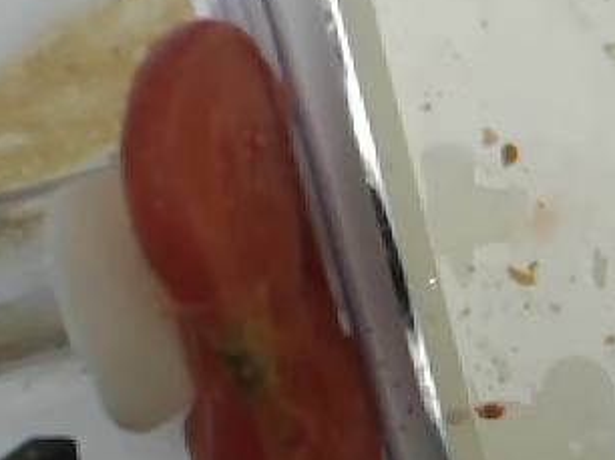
Using depth, how far is the surface at (73, 133) from the surface at (177, 197), in mm? Say it as you would aloud. -> seventy-six millimetres
how far is it the surface at (119, 29) to the surface at (85, 131)
In mm, please. Say it as you would aloud. -> twenty-one millimetres
between the surface at (288, 454) and the surface at (119, 29) which is further from camera -> the surface at (119, 29)
How much extra depth does the surface at (85, 131) have over the surface at (197, 143), in mm? Say it as you would aloud. -> sixty-four millimetres
How far is the surface at (288, 454) away from the surface at (197, 143), in mm? Say it as you would aloud. -> forty-nine millimetres
Which one's further back, the surface at (177, 197) or the surface at (73, 133)? -> the surface at (73, 133)
Tell me the distance between the camera and the surface at (352, 35). In mm, please. Say it as you would aloud. -> one hundred ninety-two millimetres
